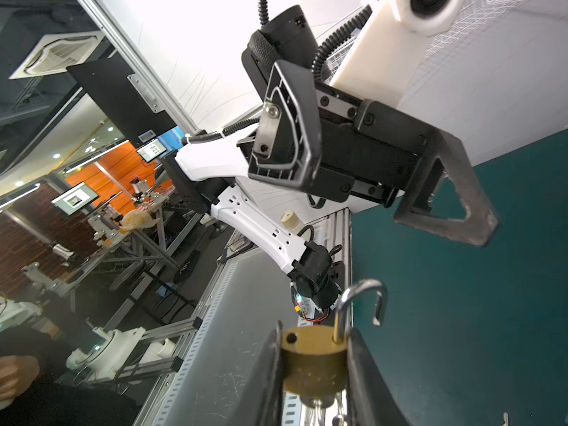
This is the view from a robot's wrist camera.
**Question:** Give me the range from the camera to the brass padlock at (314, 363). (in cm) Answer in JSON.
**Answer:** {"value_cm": 7.6}

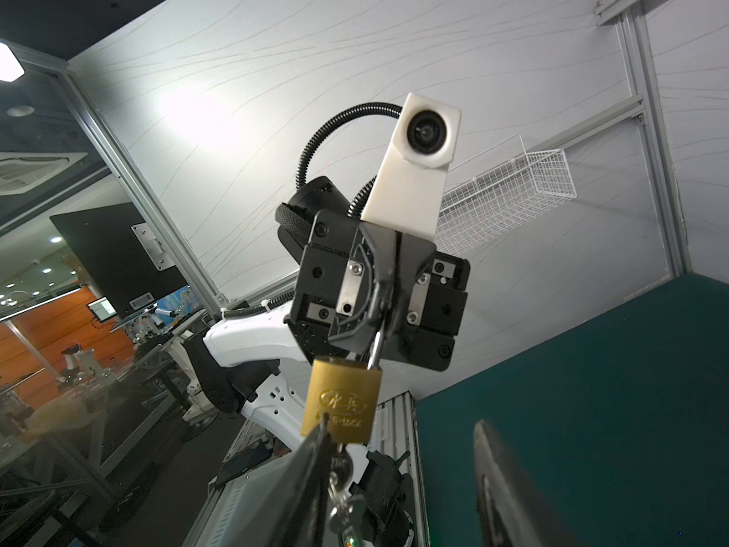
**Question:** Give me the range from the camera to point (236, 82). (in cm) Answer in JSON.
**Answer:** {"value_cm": 63.8}

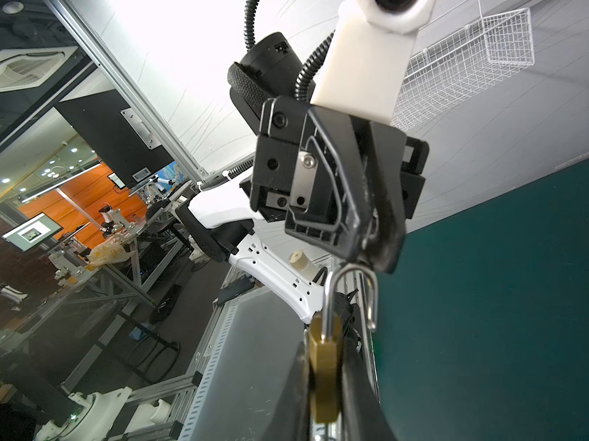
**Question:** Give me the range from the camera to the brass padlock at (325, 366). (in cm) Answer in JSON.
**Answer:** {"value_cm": 7.9}

